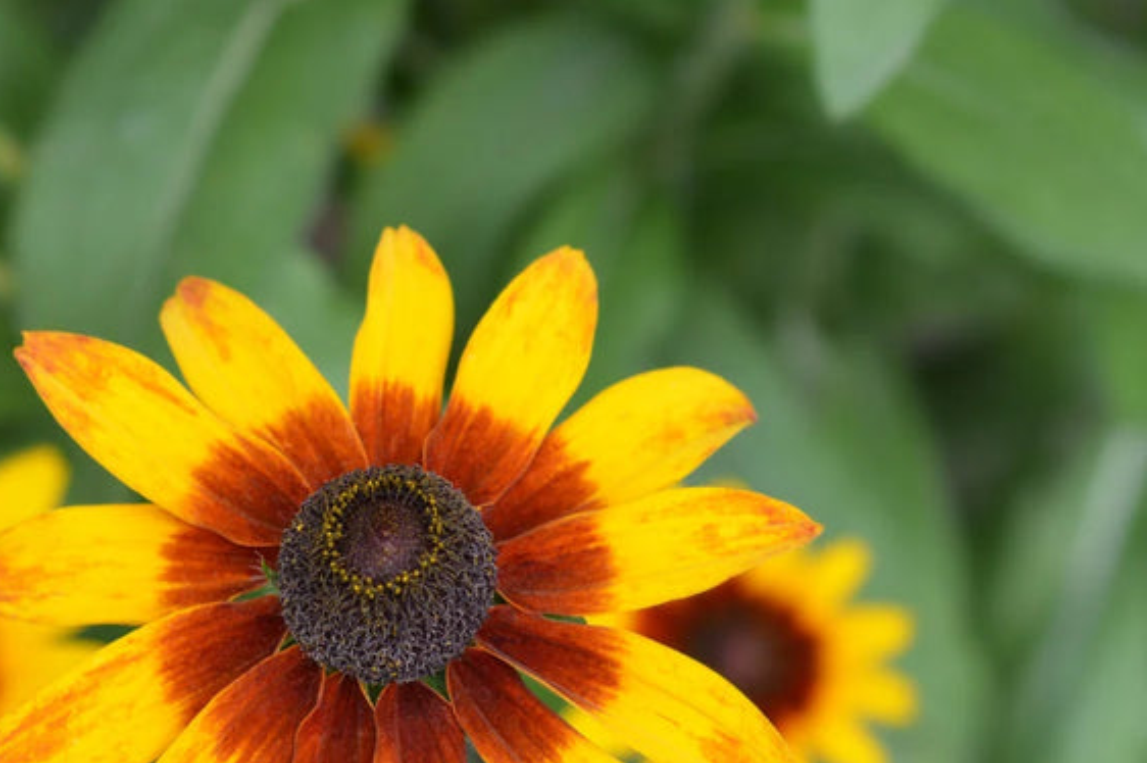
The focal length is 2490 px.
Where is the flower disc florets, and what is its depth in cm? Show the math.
Pixel: (386, 574)
Opposite edges: (313, 659), (458, 490)
Apparent span = √((458 − 313)² + (659 − 490)²) = 223 px
True span ≈ 1.9 cm
Depth = focal length × true span ÷ apparent span = 2490 × 1.9 ÷ 223 = 21.2 cm
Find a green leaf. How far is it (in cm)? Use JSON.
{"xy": [203, 121], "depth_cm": 31.4}
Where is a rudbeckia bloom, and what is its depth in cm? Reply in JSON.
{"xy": [380, 621], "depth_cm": 21.3}
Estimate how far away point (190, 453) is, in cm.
21.5
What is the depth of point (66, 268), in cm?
29.9
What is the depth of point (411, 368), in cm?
22.0
